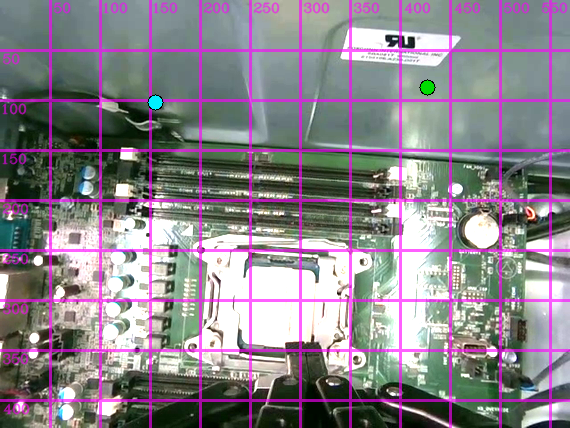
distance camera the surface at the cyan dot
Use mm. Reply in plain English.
The surface at the cyan dot is at a depth of 162 millimetres.
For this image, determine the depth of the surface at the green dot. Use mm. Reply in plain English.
Along the camera's viewing axis, the surface at the green dot is 123 millimetres out.
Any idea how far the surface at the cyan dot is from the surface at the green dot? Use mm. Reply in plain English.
From the surface at the cyan dot to the surface at the green dot it is 117 millimetres.
